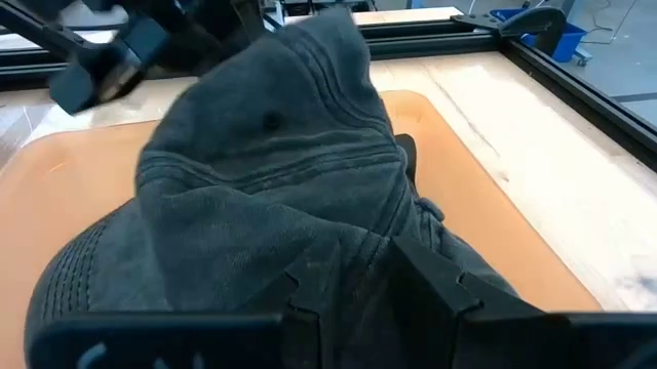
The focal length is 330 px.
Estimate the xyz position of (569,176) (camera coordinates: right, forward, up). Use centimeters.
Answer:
(19.2, 26.6, 0.9)

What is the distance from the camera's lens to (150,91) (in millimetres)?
364

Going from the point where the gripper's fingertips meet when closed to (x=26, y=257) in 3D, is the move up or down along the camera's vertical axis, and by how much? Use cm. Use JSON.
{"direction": "down", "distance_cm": 2.2}

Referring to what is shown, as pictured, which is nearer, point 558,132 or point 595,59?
point 558,132

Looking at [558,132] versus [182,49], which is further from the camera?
[558,132]

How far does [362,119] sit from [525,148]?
219 millimetres

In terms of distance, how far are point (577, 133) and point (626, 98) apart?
231.0 centimetres

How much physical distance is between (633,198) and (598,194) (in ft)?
0.08

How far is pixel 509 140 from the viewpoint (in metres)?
0.30

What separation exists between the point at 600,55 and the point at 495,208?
2.98 meters

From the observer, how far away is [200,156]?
5.12 inches

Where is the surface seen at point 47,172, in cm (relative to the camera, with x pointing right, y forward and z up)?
(-17.6, 20.5, 0.9)

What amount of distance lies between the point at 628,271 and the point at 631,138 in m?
0.15

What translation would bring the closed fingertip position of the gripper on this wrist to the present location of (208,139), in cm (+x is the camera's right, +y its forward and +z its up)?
(-5.8, 2.1, 3.7)

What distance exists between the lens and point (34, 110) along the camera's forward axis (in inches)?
13.30

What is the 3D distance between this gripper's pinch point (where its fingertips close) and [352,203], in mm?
18

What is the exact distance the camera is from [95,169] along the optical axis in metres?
0.24

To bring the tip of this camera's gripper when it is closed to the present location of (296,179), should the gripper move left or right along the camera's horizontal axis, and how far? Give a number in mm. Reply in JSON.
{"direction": "left", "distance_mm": 23}

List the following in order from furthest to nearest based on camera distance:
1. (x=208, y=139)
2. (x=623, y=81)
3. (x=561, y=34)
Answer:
(x=623, y=81), (x=561, y=34), (x=208, y=139)

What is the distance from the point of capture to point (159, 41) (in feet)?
0.56

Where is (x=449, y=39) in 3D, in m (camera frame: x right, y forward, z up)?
(0.150, 0.417, 0.187)

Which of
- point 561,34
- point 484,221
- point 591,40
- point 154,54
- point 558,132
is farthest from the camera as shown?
point 591,40

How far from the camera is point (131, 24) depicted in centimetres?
16.9

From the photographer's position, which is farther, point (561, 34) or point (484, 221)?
point (561, 34)

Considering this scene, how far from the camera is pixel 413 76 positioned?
0.39m

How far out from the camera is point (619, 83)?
209.5 cm

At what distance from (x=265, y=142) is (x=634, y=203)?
0.28 meters
